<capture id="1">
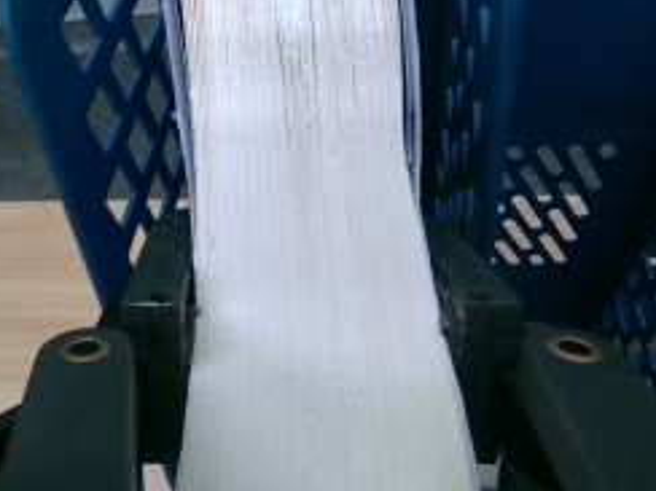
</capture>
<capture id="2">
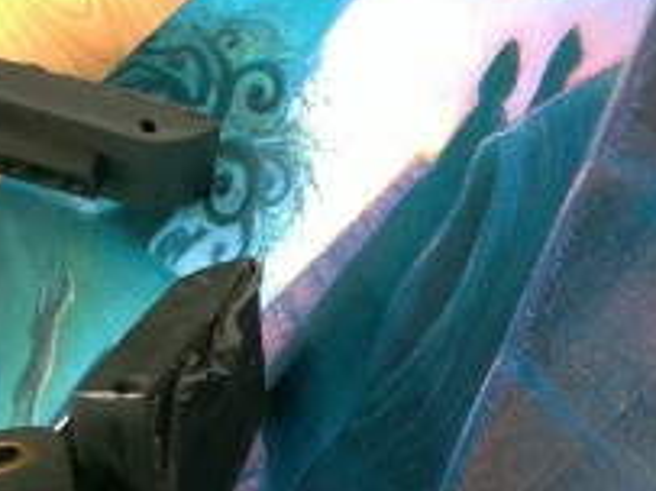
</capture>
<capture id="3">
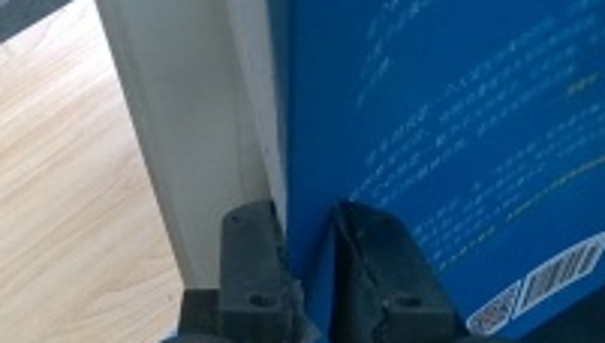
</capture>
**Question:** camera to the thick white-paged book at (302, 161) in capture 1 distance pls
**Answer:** About 9.7 centimetres from the camera.

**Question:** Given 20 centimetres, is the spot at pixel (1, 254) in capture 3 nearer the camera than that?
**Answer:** Nope

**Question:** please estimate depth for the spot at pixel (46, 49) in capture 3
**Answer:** Looks like 48.4 centimetres.

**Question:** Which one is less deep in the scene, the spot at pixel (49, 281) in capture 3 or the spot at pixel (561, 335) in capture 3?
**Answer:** The spot at pixel (561, 335) in capture 3, by the look of it.

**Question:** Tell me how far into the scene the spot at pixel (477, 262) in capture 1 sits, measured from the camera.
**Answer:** The spot at pixel (477, 262) in capture 1 sits about 9.1 centimetres away.

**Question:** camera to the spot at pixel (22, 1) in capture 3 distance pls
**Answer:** Maybe 152.1 centimetres.

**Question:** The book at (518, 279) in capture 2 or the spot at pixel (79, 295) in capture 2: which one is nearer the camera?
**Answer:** The book at (518, 279) in capture 2, I think.

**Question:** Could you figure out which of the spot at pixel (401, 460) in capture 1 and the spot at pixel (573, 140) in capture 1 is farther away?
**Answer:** The more distant is the spot at pixel (573, 140) in capture 1.

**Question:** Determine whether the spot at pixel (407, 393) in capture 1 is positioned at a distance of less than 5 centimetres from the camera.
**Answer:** Nope

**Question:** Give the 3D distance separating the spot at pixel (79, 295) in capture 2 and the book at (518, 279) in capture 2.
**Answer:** Around 9.9 centimetres.

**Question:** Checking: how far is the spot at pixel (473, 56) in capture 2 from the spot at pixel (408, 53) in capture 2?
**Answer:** Roughly 1.4 centimetres.

